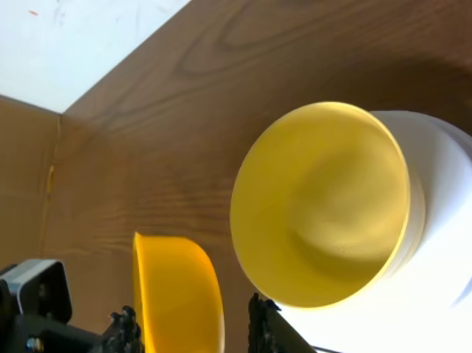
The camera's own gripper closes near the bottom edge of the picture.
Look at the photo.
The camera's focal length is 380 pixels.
**How far off are the gripper fingertips from the scale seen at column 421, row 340?**
18.1 centimeters

**How far do I shift left or right to line up with the yellow scoop seen at column 179, row 308?**
0.1 centimeters to the left

**Guess how far the yellow scoop seen at column 179, row 308 is from the lens.**
13.2 centimeters

